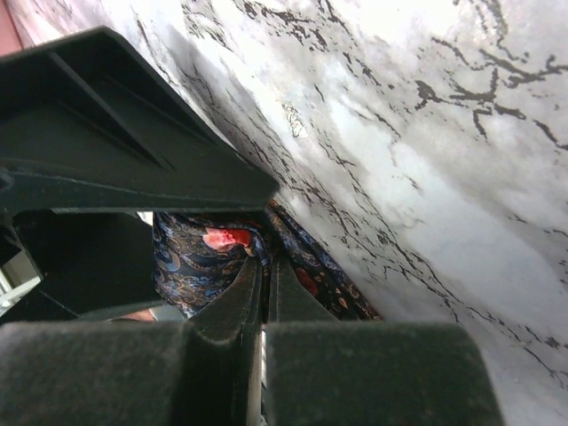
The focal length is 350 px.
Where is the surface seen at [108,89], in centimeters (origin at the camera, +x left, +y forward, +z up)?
(6.2, 12.0, 4.4)

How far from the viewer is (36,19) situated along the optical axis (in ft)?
0.881

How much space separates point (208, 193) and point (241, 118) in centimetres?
3.2

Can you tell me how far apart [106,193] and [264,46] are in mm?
60

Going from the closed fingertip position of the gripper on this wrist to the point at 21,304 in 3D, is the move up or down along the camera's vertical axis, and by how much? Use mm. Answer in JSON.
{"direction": "down", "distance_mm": 20}

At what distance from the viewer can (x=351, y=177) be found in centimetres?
9.7

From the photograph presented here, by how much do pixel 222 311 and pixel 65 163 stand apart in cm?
6.2

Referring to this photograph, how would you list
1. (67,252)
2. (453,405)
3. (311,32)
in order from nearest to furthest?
(453,405), (311,32), (67,252)

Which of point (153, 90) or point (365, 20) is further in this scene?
point (153, 90)

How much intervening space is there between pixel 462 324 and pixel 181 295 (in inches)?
4.09

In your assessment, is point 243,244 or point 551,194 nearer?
point 551,194

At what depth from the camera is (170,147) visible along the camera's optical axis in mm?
115

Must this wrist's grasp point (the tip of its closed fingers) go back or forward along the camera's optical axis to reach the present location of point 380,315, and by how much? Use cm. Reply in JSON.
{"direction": "back", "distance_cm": 2.7}

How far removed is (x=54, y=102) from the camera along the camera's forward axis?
0.109m

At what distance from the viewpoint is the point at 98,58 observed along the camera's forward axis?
117 mm

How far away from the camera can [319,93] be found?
0.090 metres

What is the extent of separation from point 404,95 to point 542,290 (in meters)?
0.050

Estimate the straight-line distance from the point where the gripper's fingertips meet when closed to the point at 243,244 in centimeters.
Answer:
2.4

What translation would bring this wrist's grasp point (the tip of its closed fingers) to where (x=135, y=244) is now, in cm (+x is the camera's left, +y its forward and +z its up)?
(7.2, 3.0, 0.4)

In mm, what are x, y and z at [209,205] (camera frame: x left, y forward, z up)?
(24, 111, 3)

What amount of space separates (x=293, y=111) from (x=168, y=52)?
0.237 ft

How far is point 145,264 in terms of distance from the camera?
17.4cm

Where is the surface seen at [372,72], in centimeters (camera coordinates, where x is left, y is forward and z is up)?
(-1.9, 7.6, 3.1)

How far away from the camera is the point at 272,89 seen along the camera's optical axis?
0.339ft

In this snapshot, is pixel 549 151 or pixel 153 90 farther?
pixel 153 90

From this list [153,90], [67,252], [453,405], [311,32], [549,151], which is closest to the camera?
[453,405]

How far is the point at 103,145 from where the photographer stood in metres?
0.107
